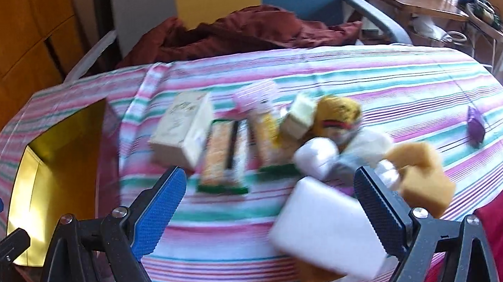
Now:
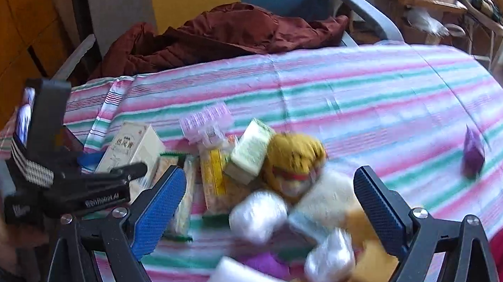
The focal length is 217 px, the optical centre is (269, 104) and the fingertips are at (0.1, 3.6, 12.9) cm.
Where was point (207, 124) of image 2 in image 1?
[260, 94]
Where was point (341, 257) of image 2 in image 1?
[390, 176]
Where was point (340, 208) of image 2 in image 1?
[379, 151]
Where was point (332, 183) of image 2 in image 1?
[369, 134]
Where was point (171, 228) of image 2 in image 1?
[230, 180]
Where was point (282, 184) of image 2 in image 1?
[331, 133]
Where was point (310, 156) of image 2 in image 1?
[353, 111]
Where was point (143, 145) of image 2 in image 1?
[203, 108]
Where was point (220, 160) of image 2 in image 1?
[272, 122]
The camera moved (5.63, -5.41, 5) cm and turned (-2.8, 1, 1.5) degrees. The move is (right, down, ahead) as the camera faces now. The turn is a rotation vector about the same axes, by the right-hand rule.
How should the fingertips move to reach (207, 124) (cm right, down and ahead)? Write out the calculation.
In image 1: (260, 94)
Lens distortion: small
Corrected for the turn = (260, 94) rotated by (2.8, -1, -1.5) degrees = (256, 84)
Shift in x = 256 - 207 = 49 px
Pixels from centre = 256 - 269 = -13 px
Depth = (focal length * move right - pixels from centre * move ahead) / shift = (217 * 5.63 - (-13) * 5) / 49 = (1221.71 - (-65)) / 49 = 1286.71 / 49 = 26.3 cm
Right of the camera ≈ -7.7 cm
Down from the camera ≈ 2.6 cm
From the fingertips = (right, down, depth) - fingertips = (-7.7, 2.6, 26.3) - (0.1, 3.6, 12.9) = (-7.8, -1.0, 13.4) cm
Between the fingers? no
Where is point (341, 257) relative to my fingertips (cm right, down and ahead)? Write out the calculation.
In image 1: (390, 176)
Lens distortion: too large to triangulate
Depth by eye ≈ 11.9 cm
Right of the camera ≈ 5.2 cm
Down from the camera ≈ 10.9 cm
From the fingertips = (right, down, depth) - fingertips = (5.2, 10.9, 11.9) - (0.1, 3.6, 12.9) = (5.1, 7.3, -1.0) cm
Between the fingers? no
